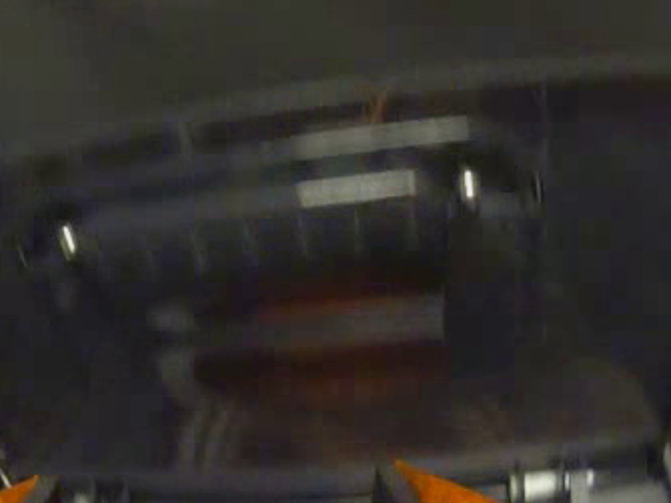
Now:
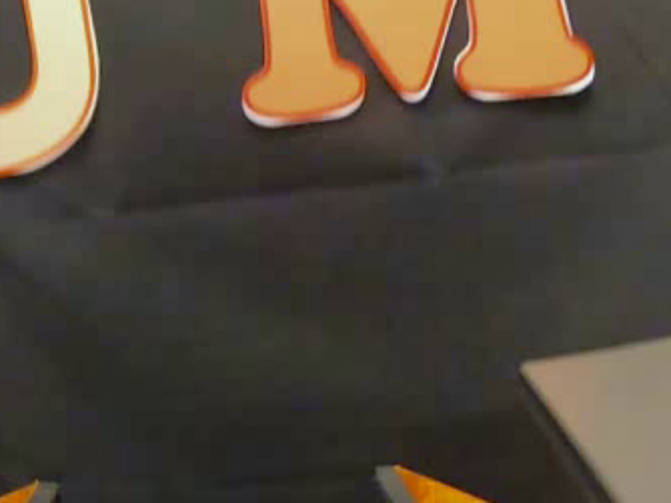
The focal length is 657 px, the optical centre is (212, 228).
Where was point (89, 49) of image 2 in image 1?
out of view
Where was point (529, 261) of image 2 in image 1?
out of view
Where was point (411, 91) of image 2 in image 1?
out of view
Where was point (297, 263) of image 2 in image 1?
out of view
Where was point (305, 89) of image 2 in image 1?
out of view
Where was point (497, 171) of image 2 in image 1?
out of view
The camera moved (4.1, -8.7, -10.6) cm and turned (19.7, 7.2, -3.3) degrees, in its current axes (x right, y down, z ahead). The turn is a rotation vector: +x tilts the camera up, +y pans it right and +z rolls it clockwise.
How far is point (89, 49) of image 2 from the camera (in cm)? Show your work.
In image 1: out of view, so can't triangulate
Depth by eye ≈ 66.3 cm
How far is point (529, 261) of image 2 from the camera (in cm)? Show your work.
In image 1: out of view, so can't triangulate
Depth by eye ≈ 63.1 cm
